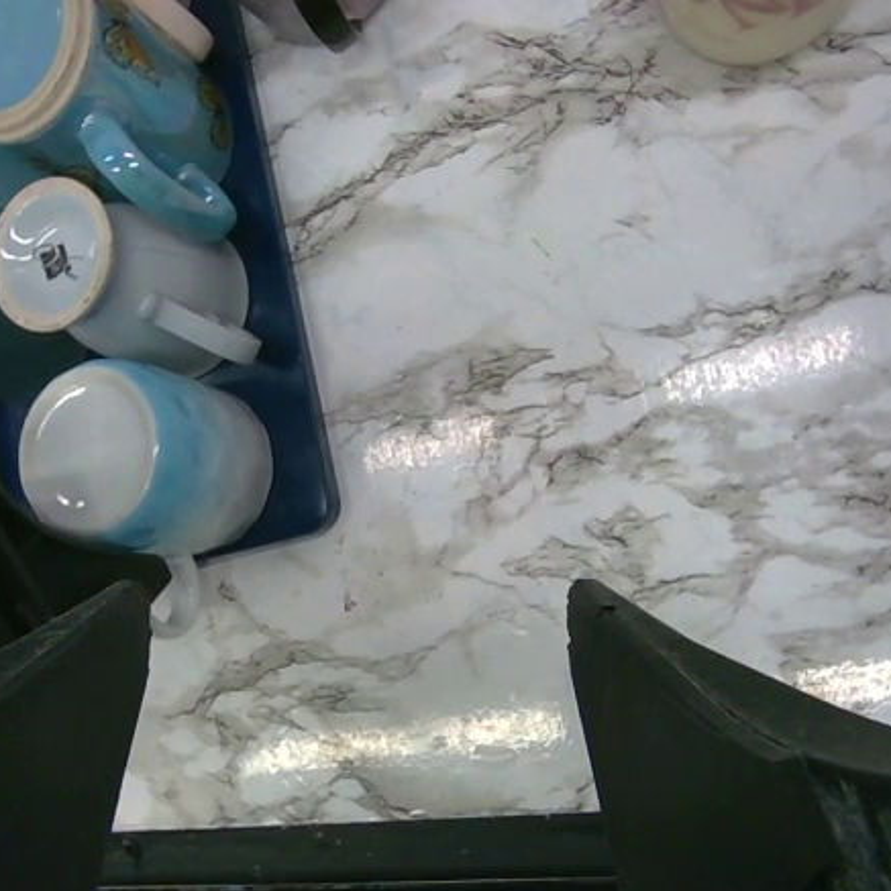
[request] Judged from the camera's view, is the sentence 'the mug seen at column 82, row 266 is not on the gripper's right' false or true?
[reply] True.
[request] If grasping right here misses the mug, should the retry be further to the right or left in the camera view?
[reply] Left.
